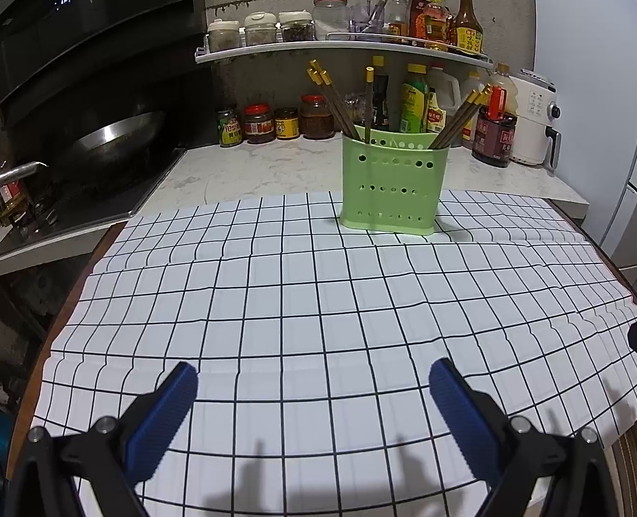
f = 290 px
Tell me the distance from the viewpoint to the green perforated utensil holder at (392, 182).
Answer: 35.8 centimeters
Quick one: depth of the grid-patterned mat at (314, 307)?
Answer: 29.9 centimeters
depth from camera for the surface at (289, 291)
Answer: 31.7 centimeters
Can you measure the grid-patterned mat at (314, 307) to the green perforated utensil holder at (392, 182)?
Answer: 19.1 centimeters
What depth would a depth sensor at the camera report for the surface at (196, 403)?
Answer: 21.1 centimeters
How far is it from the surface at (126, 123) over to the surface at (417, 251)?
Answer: 88.6 centimeters
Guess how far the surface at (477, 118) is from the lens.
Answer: 64.2 centimeters
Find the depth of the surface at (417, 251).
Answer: 36.6 centimeters
